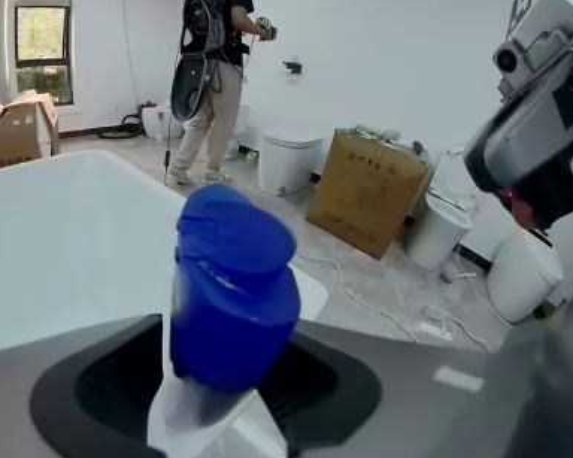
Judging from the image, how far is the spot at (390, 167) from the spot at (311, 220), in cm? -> 65.6 centimeters
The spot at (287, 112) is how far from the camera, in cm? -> 233.7 centimeters
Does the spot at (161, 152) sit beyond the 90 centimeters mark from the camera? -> yes
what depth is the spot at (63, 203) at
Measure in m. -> 0.400 meters
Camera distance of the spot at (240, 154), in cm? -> 270.4 centimeters
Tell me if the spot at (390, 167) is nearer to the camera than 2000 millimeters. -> yes
